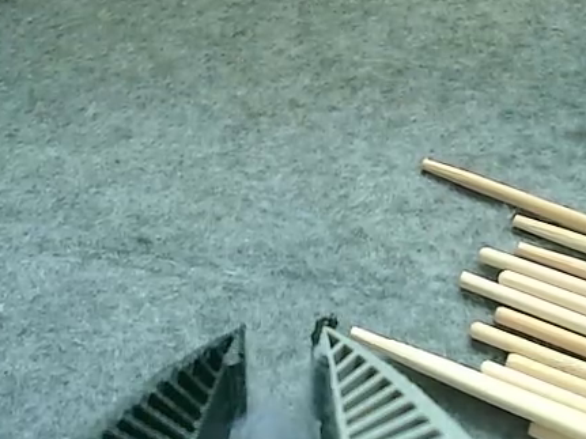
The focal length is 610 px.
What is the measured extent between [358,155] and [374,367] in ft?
0.472

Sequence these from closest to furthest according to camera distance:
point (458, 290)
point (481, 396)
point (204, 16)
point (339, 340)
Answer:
point (339, 340) < point (481, 396) < point (458, 290) < point (204, 16)

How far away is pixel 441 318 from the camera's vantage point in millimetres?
203

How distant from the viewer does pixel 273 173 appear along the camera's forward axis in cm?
25.2

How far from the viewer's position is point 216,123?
27.6 centimetres

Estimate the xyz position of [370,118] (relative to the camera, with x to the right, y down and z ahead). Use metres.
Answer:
(0.033, -0.043, 0.265)

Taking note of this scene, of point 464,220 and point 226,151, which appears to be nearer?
point 464,220

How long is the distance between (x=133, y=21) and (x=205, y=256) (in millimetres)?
169

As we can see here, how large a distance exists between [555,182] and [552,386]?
8.2cm

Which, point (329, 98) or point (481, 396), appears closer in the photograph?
point (481, 396)

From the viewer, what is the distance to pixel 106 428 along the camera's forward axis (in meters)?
0.098

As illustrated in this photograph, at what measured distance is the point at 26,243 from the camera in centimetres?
24.6

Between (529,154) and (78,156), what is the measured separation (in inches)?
7.48

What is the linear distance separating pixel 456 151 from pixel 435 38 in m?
0.072

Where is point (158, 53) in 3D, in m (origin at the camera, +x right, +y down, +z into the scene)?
(-0.068, -0.084, 0.314)

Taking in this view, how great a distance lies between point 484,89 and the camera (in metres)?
0.267

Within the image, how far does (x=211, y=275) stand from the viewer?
0.225 meters

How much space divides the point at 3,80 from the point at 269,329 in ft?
0.691

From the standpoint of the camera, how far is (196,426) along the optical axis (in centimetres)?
10.3

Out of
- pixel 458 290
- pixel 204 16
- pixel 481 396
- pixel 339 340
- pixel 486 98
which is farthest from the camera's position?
pixel 204 16

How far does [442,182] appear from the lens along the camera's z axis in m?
0.238

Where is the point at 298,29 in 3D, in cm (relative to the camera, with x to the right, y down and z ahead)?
(0.2, -9.4, 31.1)

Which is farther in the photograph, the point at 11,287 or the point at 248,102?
the point at 248,102
